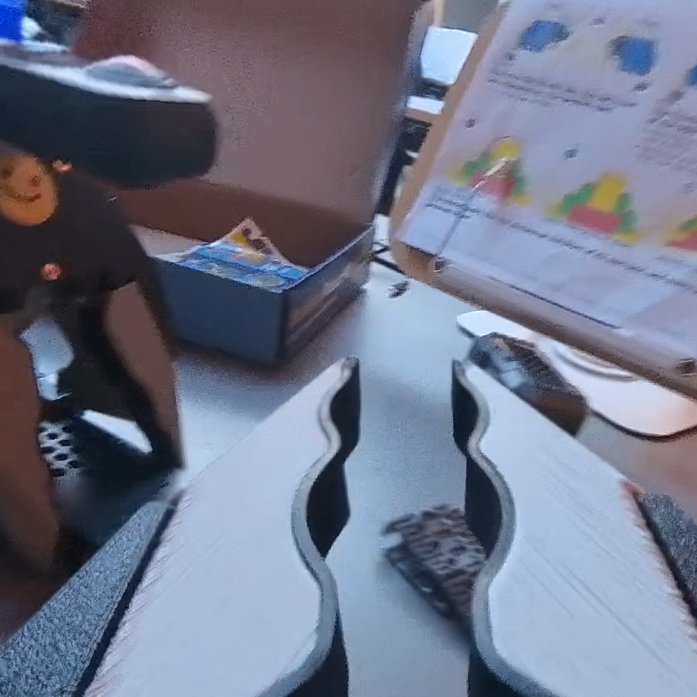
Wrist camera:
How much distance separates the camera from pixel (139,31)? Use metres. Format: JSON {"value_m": 0.735}
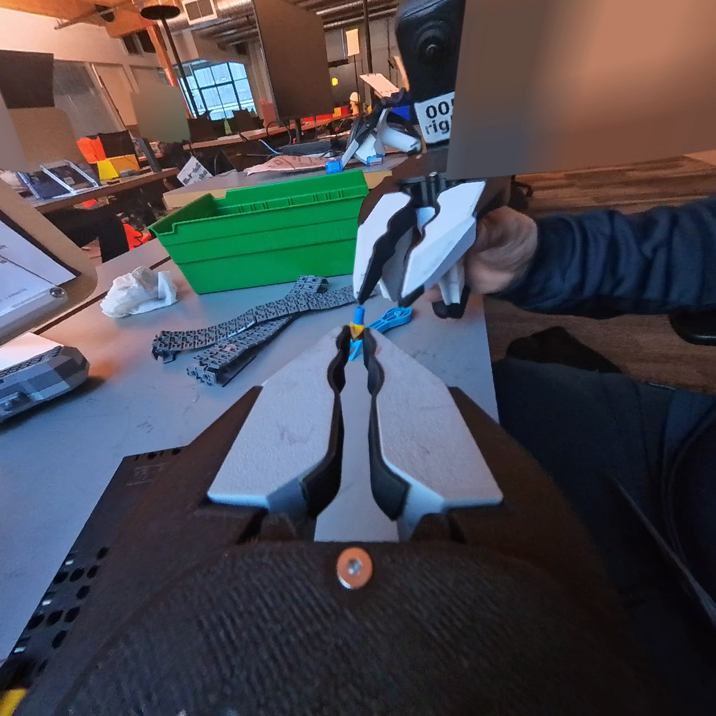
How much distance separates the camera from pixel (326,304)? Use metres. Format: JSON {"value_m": 0.357}
